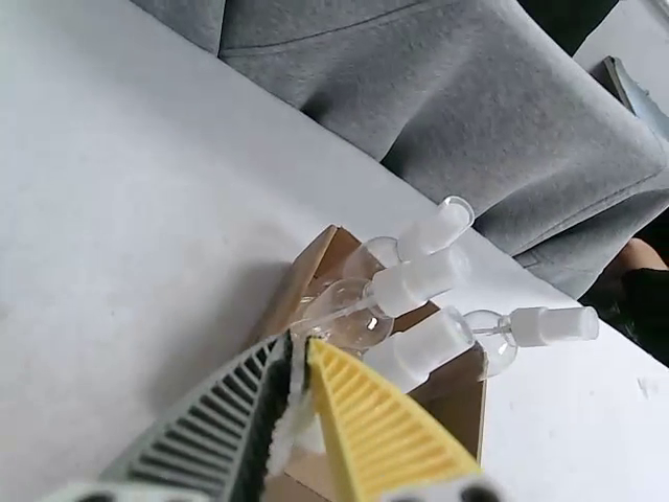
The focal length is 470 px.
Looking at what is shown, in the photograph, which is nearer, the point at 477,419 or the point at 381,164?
the point at 477,419

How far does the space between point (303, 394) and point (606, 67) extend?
211.4 centimetres

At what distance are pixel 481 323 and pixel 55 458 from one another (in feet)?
0.749

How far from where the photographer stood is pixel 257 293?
1.029 ft

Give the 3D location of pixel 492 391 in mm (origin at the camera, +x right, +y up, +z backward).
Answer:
(130, -114, -390)

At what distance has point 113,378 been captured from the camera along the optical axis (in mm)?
239

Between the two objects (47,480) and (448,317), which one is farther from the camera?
(47,480)

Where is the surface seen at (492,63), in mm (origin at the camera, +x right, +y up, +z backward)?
(119, 143, -357)

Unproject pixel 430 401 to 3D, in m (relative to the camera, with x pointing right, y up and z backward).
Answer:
(0.069, -0.106, -0.340)

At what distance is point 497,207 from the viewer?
0.477 meters

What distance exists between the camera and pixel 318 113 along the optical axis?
0.434m

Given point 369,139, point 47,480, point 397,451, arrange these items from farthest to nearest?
1. point 369,139
2. point 47,480
3. point 397,451

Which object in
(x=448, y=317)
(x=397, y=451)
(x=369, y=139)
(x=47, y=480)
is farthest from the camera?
(x=369, y=139)

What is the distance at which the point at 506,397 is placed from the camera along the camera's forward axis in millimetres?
395

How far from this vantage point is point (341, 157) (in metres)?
0.440

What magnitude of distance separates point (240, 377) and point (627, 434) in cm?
49.9

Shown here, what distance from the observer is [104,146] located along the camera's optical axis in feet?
1.006

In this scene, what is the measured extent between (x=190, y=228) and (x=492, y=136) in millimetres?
264

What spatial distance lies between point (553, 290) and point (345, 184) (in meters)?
0.280

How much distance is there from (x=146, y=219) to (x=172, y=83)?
0.439 ft

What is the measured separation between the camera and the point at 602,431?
1.461 ft

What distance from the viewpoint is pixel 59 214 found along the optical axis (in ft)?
0.878

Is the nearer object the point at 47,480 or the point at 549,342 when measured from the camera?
the point at 47,480
